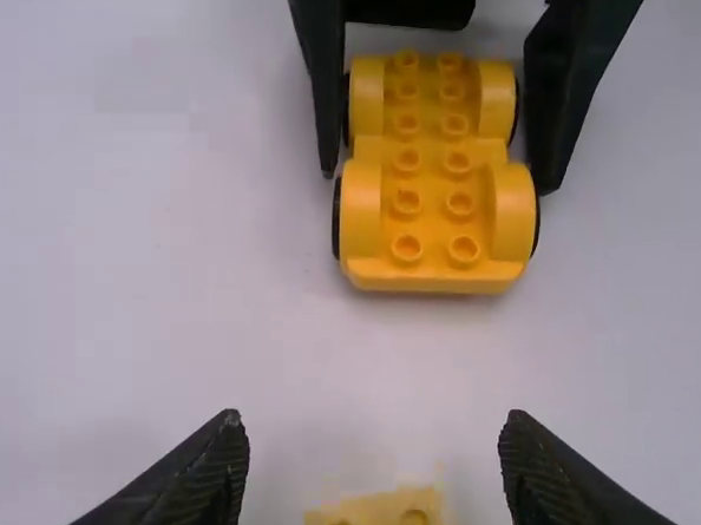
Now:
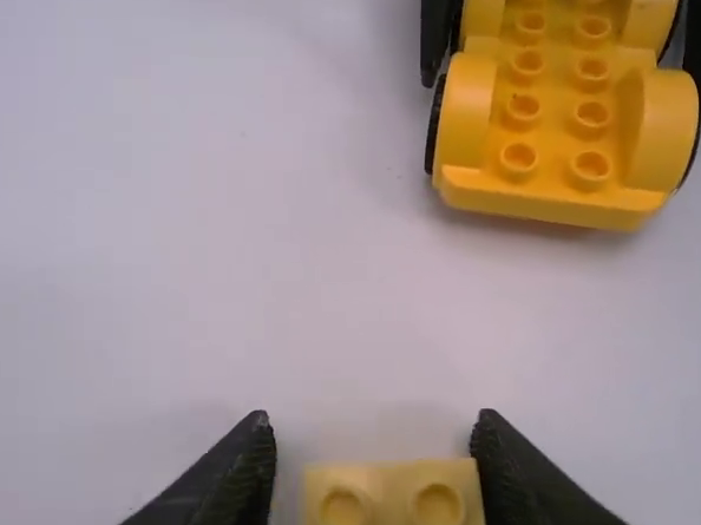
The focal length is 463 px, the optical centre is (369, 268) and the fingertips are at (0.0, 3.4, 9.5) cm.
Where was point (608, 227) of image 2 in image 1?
[484, 292]
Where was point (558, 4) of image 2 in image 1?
[427, 104]
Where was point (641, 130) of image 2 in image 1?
[496, 217]
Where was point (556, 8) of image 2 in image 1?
[425, 109]
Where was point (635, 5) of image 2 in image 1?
[484, 108]
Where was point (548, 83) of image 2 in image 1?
[425, 177]
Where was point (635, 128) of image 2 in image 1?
[492, 214]
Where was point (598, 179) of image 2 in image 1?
[470, 260]
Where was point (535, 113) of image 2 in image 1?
[416, 206]
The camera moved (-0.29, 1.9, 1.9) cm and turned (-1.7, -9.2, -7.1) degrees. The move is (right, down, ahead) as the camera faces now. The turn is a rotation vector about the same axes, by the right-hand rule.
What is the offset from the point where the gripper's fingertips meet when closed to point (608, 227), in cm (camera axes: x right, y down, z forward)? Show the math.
In image 1: (484, 292)
Lens distortion: small
Corrected for the turn = (484, 292) rotated by (1.7, 9.2, 7.1) degrees = (563, 299)
Disparity in y = 299 − 227 = 72 px
Pixels from centre = 299 − 268 = 31 px
Depth = (focal length × move down − pixels from centre × move ahead) / disparity = (463 × 1.9 − 31 × 1.9) / 72 = (879.7 − 58.9) / 72 = 820.8 / 72 = 11.4 cm
Right of the camera = (x − centre x) × depth / focal length = (608 − 369) × 11.4 / 463 = 5.9 cm
Down from the camera = (y − centre y) × depth / focal length = (227 − 268) × 11.4 / 463 = -1.0 cm
Offset = (right, down, depth) − fingertips = (5.9, -1.0, 11.4) − (0.0, 3.4, 9.5) = (5.9, -4.4, 1.9) cm
Is that point where the fingertips would close? no
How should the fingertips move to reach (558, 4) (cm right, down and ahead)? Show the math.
In image 1: (427, 104)
Lens distortion: small
Corrected for the turn = (427, 104) rotated by (1.7, 9.2, 7.1) degrees = (528, 95)
Disparity in y = 95 − 4 = 91 px
Pixels from centre = 95 − 268 = -173 px
Depth = (focal length × move down − pixels from centre × move ahead) / disparity = (463 × 1.9 − (-173) × 1.9) / 91 = (879.7 − (-328.7)) / 91 = 1208.4 / 91 = 13.3 cm
Right of the camera = (x − centre x) × depth / focal length = (558 − 369) × 13.3 / 463 = 5.4 cm
Down from the camera = (y − centre y) × depth / focal length = (4 − 268) × 13.3 / 463 = -7.6 cm
Offset = (right, down, depth) − fingertips = (5.4, -7.6, 13.3) − (0.0, 3.4, 9.5) = (5.4, -11.0, 3.8) cm
Is that point where the fingertips would close? no
